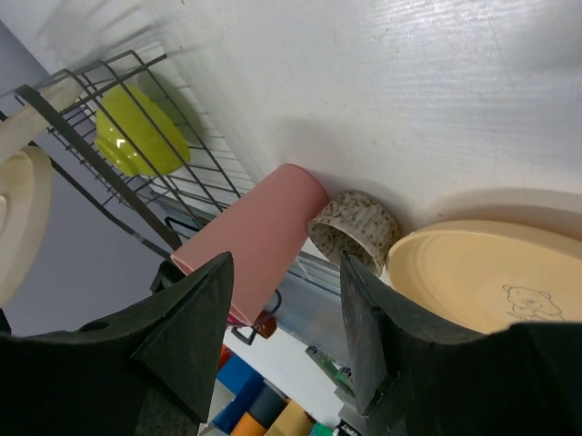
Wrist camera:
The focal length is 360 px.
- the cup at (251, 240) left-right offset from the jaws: Left by 0.032m
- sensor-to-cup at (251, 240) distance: 0.279m
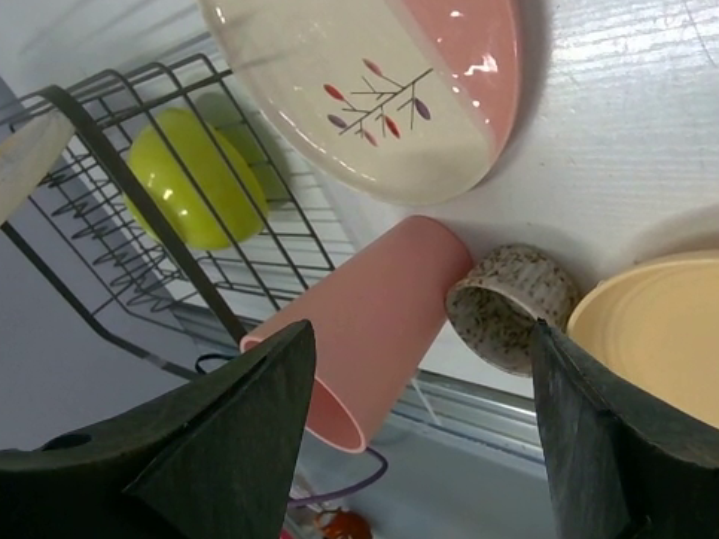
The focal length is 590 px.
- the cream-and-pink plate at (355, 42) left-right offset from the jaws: Left by 0.042m
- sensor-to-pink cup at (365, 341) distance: 0.301m
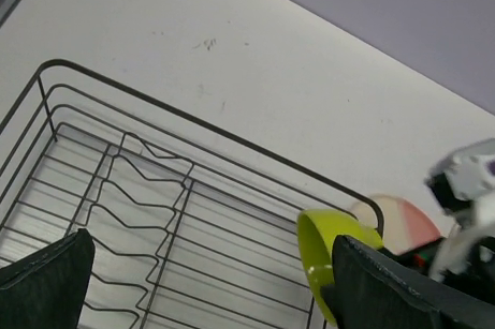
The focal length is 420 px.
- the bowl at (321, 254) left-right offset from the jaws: Right by 0.085m
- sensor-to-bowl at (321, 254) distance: 0.364m
